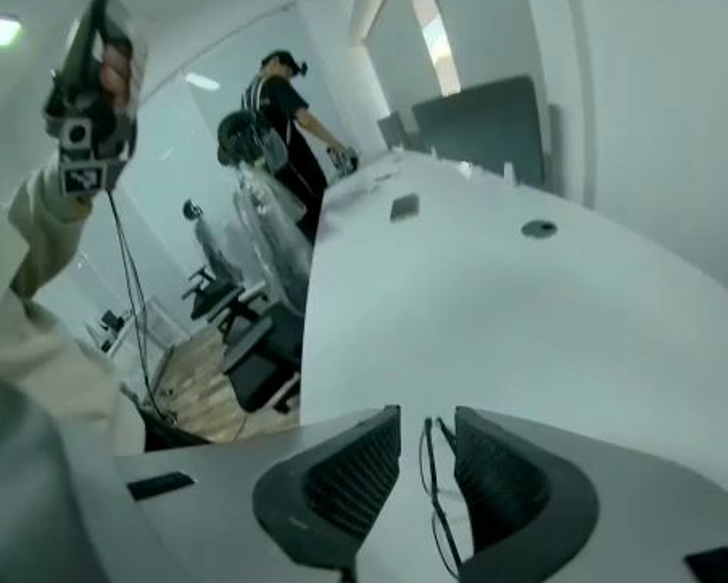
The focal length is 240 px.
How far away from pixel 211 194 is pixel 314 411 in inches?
92.53

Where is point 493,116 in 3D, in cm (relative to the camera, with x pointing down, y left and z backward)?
(-42.1, -28.3, -44.3)

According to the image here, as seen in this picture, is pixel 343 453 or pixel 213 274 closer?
pixel 343 453

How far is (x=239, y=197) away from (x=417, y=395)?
0.967 m

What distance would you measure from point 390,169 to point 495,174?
0.653 meters

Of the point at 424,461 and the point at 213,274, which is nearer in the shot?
the point at 424,461

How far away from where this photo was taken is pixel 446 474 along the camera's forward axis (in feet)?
0.602

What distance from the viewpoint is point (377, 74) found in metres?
1.643

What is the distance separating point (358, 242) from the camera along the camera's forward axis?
0.638 meters

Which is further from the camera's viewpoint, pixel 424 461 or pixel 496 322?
pixel 496 322

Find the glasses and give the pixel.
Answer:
(434, 496)

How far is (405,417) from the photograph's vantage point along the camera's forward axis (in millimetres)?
247

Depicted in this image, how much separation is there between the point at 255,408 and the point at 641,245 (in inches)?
45.04

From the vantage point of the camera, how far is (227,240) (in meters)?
2.199

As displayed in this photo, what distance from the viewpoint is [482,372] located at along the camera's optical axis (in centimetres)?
23.5

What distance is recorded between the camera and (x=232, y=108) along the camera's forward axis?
1.719 metres

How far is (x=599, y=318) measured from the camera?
0.192 meters

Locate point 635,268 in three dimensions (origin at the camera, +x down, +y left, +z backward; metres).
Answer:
(-0.032, -0.354, -0.196)
